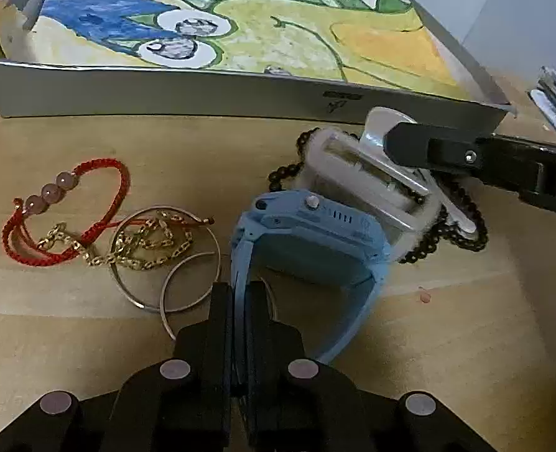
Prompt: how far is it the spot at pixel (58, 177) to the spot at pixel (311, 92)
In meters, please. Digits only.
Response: 0.132

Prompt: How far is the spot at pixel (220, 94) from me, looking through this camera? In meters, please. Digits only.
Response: 0.179

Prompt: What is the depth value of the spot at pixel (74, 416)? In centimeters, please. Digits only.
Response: 6.0

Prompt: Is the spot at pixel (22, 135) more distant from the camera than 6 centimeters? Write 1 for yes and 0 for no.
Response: 1

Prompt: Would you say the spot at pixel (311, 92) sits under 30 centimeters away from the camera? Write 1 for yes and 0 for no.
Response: 1

